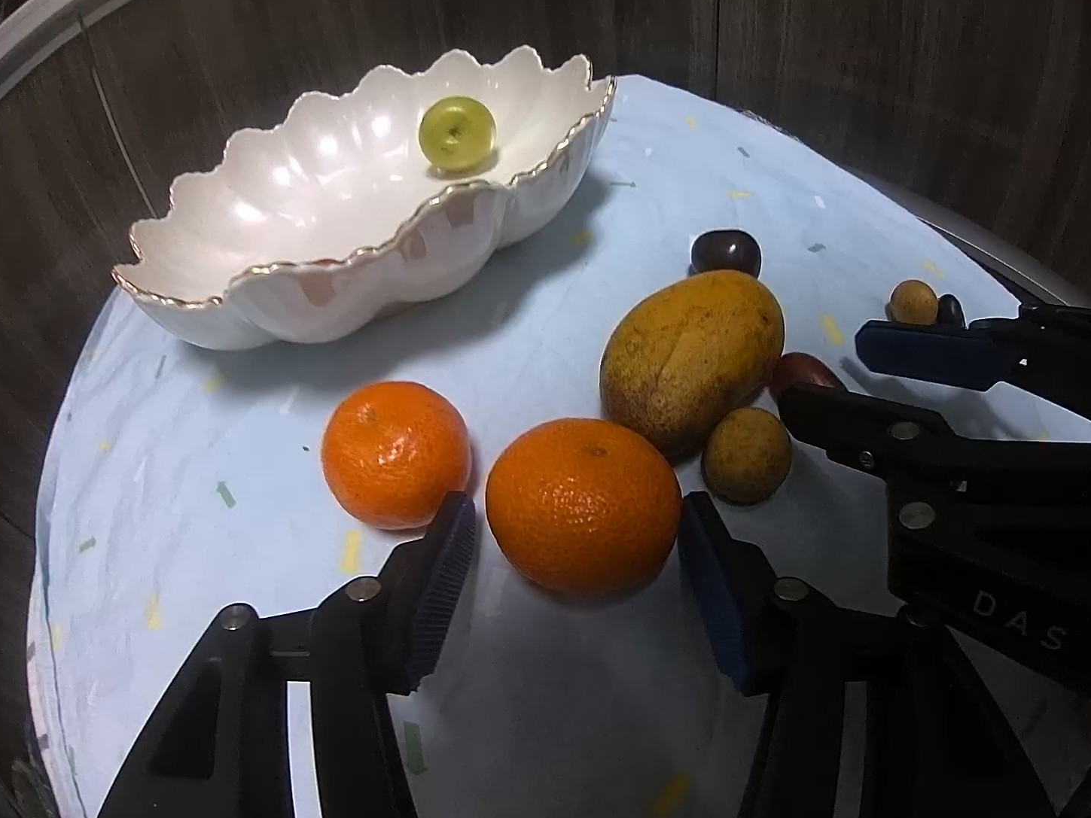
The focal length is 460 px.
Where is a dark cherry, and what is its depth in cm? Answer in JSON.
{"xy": [717, 250], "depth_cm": 17.2}
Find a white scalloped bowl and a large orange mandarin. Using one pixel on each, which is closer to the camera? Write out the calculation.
White scalloped bowl: pixel (324, 223), depth ≈ 24.7 cm
Large orange mandarin: pixel (583, 504), depth ≈ 9.0 cm
Comparison: 9.0 < 24.7
Closer: large orange mandarin
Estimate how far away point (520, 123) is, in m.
0.267
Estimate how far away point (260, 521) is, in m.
0.131
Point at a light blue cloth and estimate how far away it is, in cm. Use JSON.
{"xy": [562, 725], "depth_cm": 9.2}
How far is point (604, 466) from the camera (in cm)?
9.8
